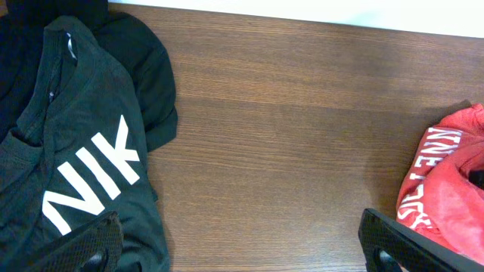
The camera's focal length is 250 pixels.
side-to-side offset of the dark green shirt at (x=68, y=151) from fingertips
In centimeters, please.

left by 23.8 centimeters

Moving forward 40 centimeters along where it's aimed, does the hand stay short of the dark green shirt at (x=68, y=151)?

nope

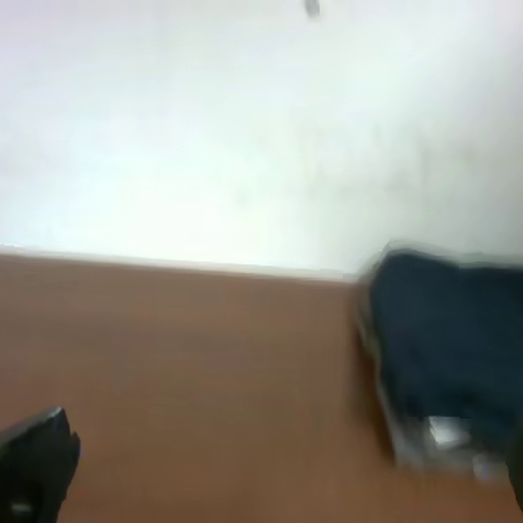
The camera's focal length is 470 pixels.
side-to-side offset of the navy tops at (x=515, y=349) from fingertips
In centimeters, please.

right by 19.2 centimeters

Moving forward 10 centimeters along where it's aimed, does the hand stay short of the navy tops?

yep

